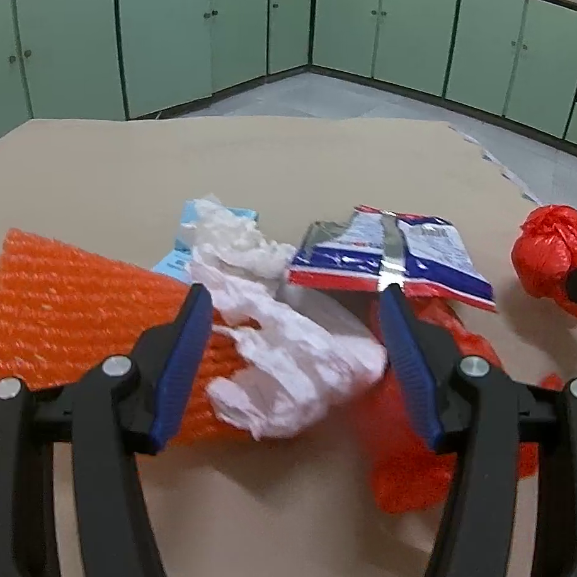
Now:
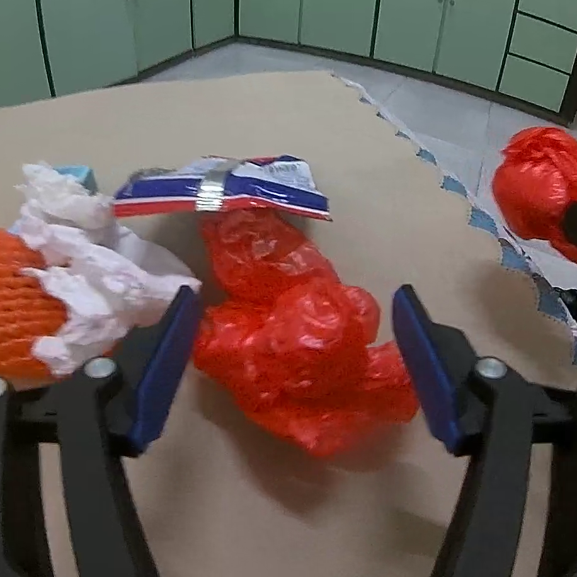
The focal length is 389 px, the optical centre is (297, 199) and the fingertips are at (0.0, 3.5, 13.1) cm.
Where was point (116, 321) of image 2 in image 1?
[322, 405]
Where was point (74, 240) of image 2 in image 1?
[262, 300]
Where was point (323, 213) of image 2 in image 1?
[489, 303]
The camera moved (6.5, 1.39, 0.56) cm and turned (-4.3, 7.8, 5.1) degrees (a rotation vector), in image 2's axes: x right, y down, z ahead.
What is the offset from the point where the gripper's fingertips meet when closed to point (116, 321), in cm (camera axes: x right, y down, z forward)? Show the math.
Same point in image 1: (322, 405)
Lens distortion: too large to triangulate
Estimated depth ≈ 11.5 cm
Right of the camera ≈ -6.0 cm
Down from the camera ≈ 4.1 cm
From the fingertips = (right, down, depth) - fingertips = (-6.0, 4.1, 11.5) - (0.0, 3.5, 13.1) = (-6.0, 0.6, -1.6) cm
Between the fingers? no
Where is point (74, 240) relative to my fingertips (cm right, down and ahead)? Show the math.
Same point in image 1: (262, 300)
Lens distortion: too large to triangulate
Estimated depth ≈ 13.5 cm
Right of the camera ≈ -8.8 cm
Down from the camera ≈ 1.6 cm
From the fingertips = (right, down, depth) - fingertips = (-8.8, 1.6, 13.5) - (0.0, 3.5, 13.1) = (-8.8, -1.9, 0.4) cm
Between the fingers? no
